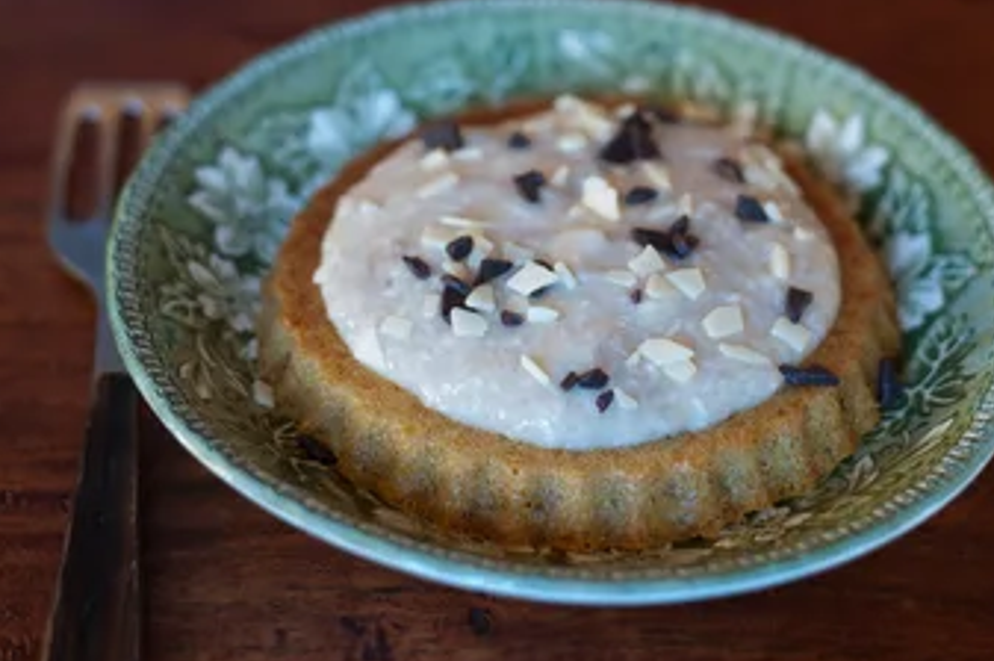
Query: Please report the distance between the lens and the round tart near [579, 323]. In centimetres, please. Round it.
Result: I'd estimate 50 cm.
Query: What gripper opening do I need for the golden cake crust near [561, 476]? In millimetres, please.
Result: Probably around 100 mm.
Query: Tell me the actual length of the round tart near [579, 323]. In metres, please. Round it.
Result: Estimated 0.11 m.
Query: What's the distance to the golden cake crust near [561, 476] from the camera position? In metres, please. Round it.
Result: 0.49 m.
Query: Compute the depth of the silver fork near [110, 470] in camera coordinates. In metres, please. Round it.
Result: The silver fork near [110, 470] sits about 0.50 m away.
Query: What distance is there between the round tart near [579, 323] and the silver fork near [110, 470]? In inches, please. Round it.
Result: My estimate is 3 in.
